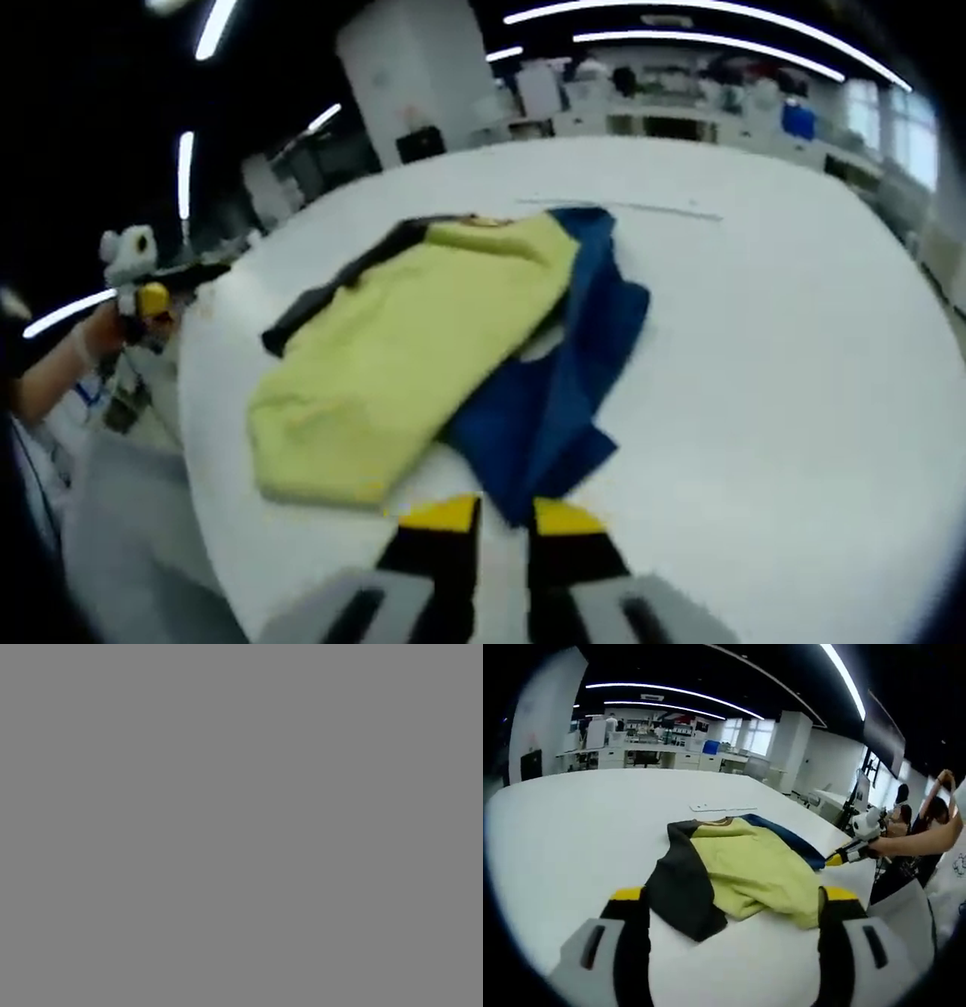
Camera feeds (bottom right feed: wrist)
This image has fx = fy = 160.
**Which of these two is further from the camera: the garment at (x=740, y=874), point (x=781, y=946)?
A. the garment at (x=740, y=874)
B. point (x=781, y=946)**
A

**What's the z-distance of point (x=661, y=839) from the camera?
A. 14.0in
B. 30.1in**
A

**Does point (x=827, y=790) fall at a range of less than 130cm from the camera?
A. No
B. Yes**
A

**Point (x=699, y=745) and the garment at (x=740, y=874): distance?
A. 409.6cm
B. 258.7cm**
B

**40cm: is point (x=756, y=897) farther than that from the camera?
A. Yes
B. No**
B

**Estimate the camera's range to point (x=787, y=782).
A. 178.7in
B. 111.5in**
A

